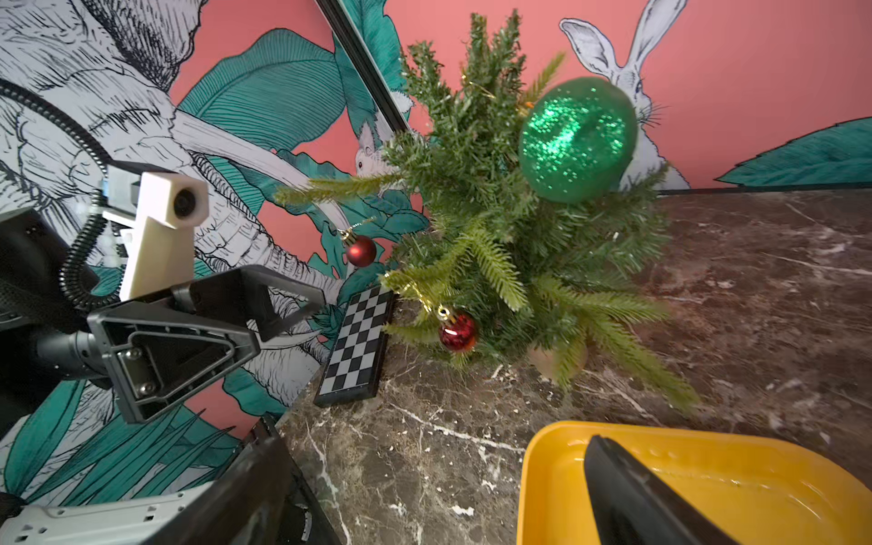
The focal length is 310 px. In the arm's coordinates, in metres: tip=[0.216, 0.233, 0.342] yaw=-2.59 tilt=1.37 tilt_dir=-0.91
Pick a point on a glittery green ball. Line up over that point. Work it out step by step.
Glittery green ball: pixel (578, 139)
Going straight down, the gripper lands: below the image
Gap right in the image: about 0.085 m
Gap up in the image: about 0.106 m
Image right, in the arm's axes = (cos(yaw), sin(yaw)) = (cos(-2.59), sin(-2.59)) = (-0.852, -0.524)
Image up, in the arm's axes = (-sin(yaw), cos(yaw)) = (0.524, -0.852)
Move = gap right * image right + gap up * image up = 0.085 * (-0.852, -0.524) + 0.106 * (0.524, -0.852) = (-0.017, -0.135) m
Goal = tip + move = (0.216, 0.233) + (-0.017, -0.135) = (0.199, 0.098) m
Distance to move = sqrt((-0.017)^2 + (-0.135)^2) = 0.136 m
Lined up before moving (within 0.02 m)? 0.136 >= 0.02, so no
